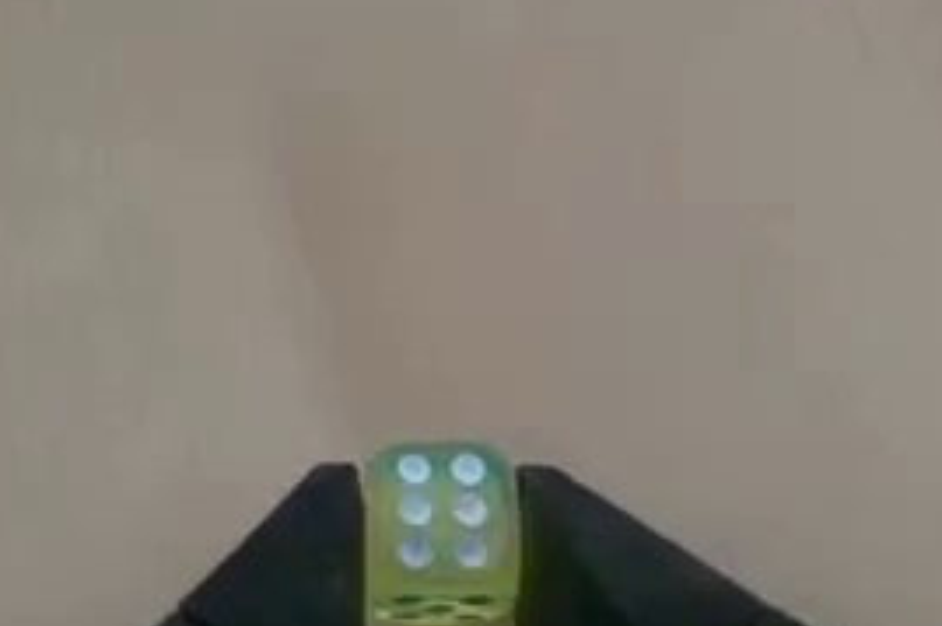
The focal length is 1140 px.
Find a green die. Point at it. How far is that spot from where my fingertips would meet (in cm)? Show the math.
Where the fingertips would meet: pixel (447, 521), depth ≈ 10.9 cm
Green die: pixel (435, 484), depth ≈ 10.6 cm
Forward = object depth − fingertip depth = 10.6 − 10.9 = -0.3 cm
Right of the fingertips ≈ -0.1 cm
Down from the fingertips ≈ -0.4 cm
Straight-line distance = √(forward² + right² + down²) = √((-0.3)² + (-0.1)² + (-0.4)²) = 0.5 cm
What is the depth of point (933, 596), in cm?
11.2
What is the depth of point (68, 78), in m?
0.15
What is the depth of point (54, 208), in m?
0.14
